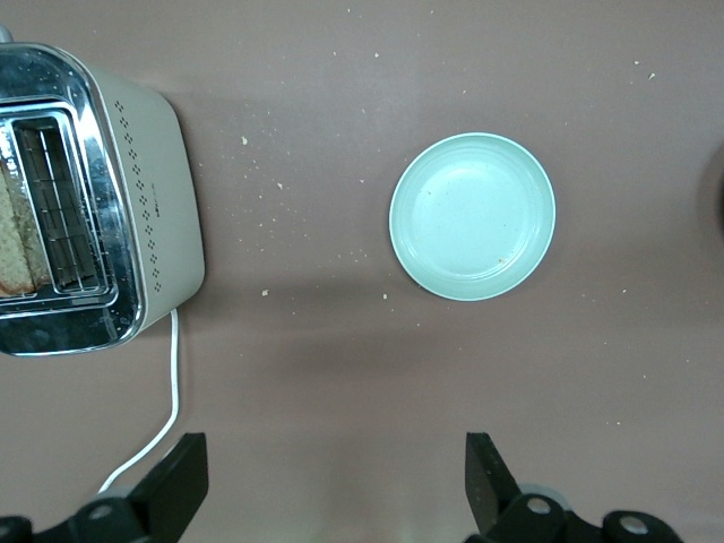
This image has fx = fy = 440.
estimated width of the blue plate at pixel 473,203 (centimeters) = 19.6
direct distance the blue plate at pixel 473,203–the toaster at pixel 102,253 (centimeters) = 39.3
